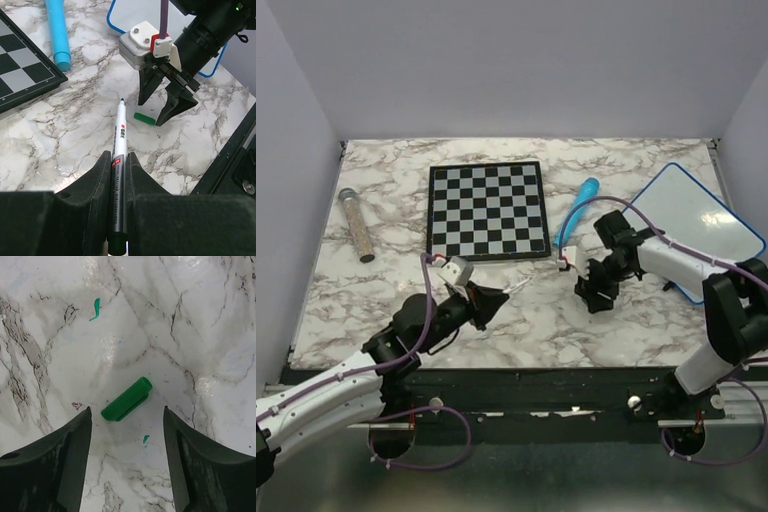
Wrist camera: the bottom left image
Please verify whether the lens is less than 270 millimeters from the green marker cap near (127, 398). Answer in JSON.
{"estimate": true}
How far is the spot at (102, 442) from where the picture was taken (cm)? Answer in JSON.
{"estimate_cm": 18.0}
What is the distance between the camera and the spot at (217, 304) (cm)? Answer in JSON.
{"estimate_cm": 12.7}
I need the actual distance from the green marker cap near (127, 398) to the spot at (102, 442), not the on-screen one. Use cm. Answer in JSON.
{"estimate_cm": 5.0}
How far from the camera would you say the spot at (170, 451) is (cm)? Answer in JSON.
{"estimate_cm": 12.6}
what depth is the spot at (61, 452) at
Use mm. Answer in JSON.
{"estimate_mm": 88}
